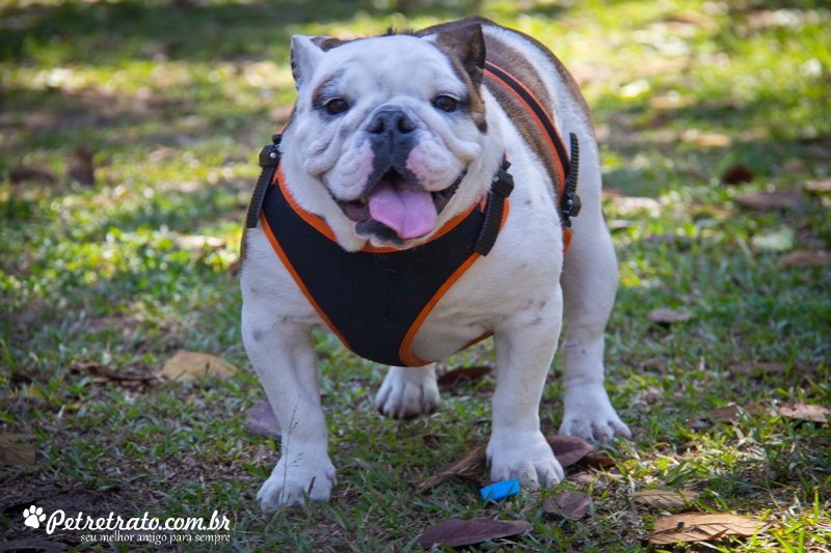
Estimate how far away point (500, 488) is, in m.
2.36
